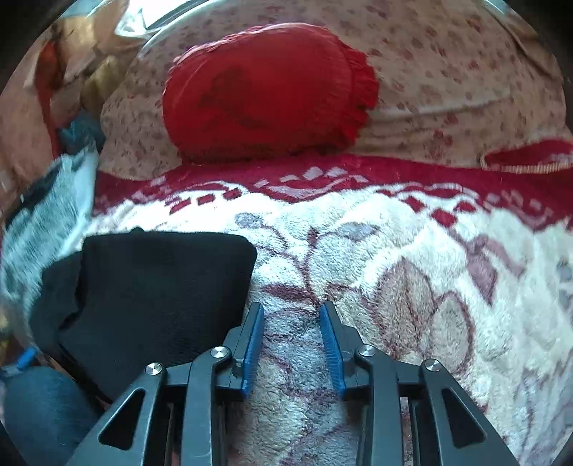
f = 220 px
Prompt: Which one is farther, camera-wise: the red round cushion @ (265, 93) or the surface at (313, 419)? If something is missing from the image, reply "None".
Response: The red round cushion @ (265, 93) is the farther one.

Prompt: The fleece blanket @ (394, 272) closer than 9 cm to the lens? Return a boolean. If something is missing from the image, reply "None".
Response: False

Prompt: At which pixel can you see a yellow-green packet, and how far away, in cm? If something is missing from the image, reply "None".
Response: None

